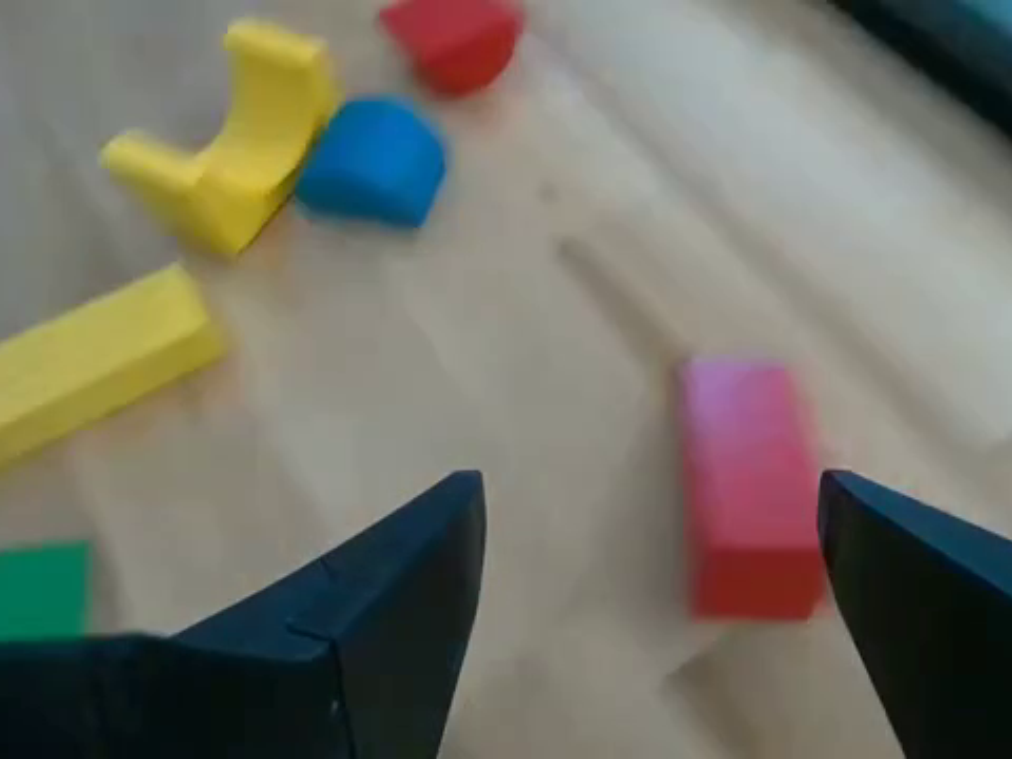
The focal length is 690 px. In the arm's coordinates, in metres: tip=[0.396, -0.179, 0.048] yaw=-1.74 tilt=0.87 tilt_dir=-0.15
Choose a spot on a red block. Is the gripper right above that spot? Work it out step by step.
Red block: pixel (749, 490)
Going straight down, the gripper lands at: (645, 579)
Offset right in the picture ≈ 0.021 m
Offset up in the picture ≈ 0.014 m
Picture right, in the arm's axes = (cos(yaw), sin(yaw)) = (cos(-1.74), sin(-1.74)) = (-0.168, -0.986)
Picture up, in the arm's axes = (-sin(yaw), cos(yaw)) = (0.986, -0.168)
Move = offset right × picture right + offset up × picture up = 0.021 × (-0.168, -0.986) + 0.014 × (0.986, -0.168) = (0.010, -0.023) m
Goal = tip + move = (0.396, -0.179) + (0.010, -0.023) = (0.406, -0.202) m
Distance to move = √(0.010² + (-0.023)²) = 0.025 m
Lined up (within 0.02 m)? 0.025 ≥ 0.02, so no
